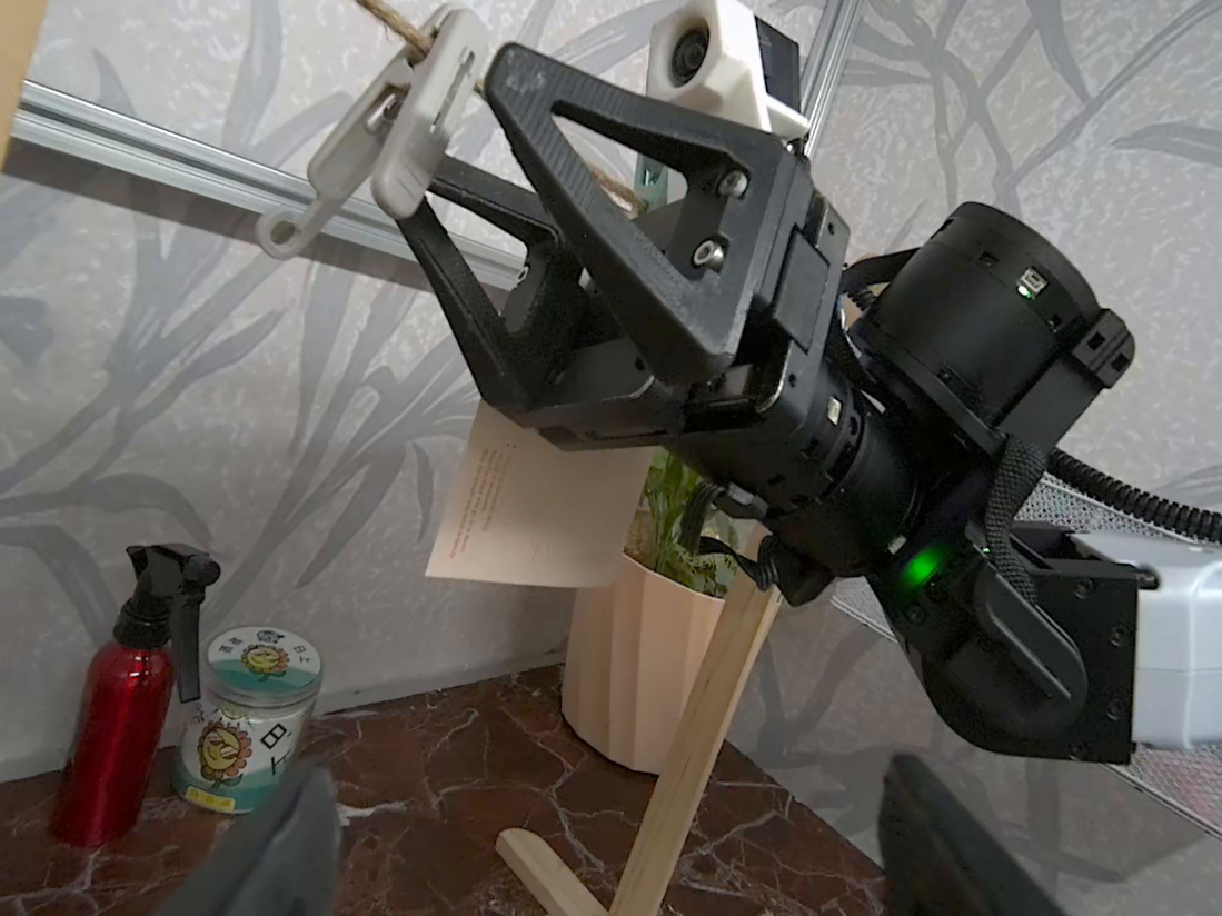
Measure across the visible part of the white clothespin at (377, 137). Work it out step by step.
Real size ~ 2.9 cm
Edges: (346, 113), (431, 180)
Size in the image = sqrt((431 - 346)**2 + (180 - 113)**2) = 108 px
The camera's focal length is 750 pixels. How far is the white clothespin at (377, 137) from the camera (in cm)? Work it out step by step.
Distance = focal length * real size / size in the image = 750 * 2.9 / 108 = 20.1 cm
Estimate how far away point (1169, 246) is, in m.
0.69
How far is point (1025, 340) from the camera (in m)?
0.23
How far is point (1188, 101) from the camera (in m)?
0.69
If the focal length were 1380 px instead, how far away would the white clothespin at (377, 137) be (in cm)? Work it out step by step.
Distance = focal length * real size / size in the image = 1380 * 2.9 / 108 = 37.1 cm
